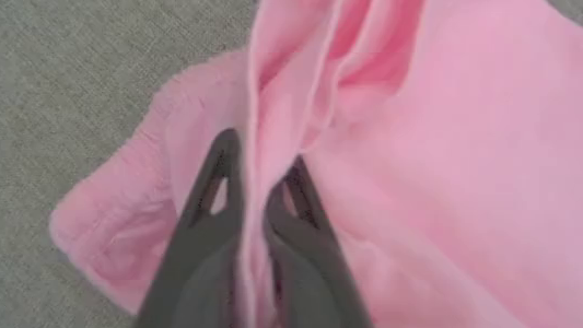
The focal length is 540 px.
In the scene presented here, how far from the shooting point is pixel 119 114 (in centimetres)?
17.1

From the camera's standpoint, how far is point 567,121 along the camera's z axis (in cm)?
16.2

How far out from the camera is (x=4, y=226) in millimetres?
171

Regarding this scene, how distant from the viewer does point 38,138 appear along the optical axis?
0.173 metres

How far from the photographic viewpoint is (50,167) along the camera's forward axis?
171 millimetres

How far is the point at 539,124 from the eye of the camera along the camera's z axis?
6.37 inches

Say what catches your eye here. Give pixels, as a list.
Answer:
- garment [516,194]

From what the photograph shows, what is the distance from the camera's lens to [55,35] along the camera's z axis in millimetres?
175

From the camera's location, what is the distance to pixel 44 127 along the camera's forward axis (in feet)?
0.568

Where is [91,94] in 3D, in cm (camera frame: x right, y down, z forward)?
(-6.6, -2.3, 17.2)
